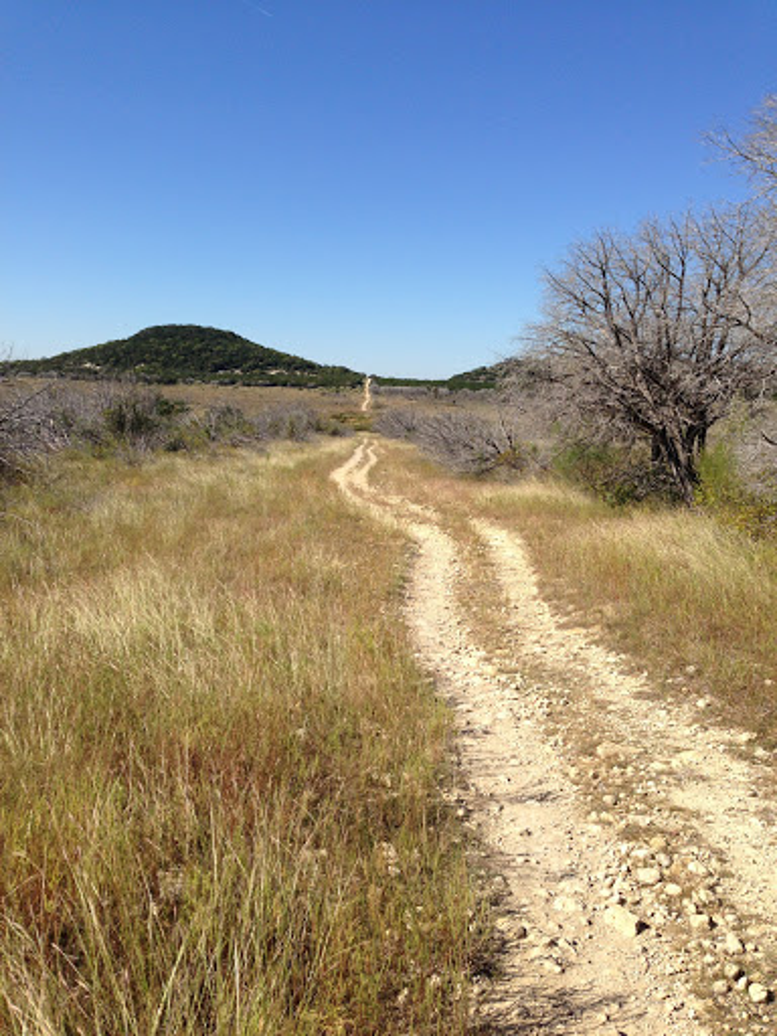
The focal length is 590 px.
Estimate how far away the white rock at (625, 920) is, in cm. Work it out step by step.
Endpoints: (606, 908), (641, 934)
Real span ≈ 18.1 cm
Span in the image = sqrt((641 - 606)^2 + (934 - 908)^2) = 44 px
Distance = focal length * real span / span in the image = 590 * 18.1 / 44 = 242.7 cm
